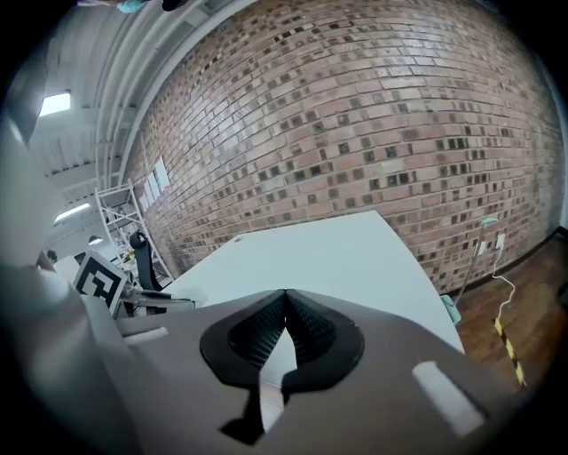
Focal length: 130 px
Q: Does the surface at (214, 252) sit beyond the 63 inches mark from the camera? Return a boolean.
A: false
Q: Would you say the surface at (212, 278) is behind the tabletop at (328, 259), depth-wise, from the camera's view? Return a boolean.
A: true
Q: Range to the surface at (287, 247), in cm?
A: 46.6
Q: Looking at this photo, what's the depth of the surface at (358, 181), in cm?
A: 52.1
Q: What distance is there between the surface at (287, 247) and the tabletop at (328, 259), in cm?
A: 17.4
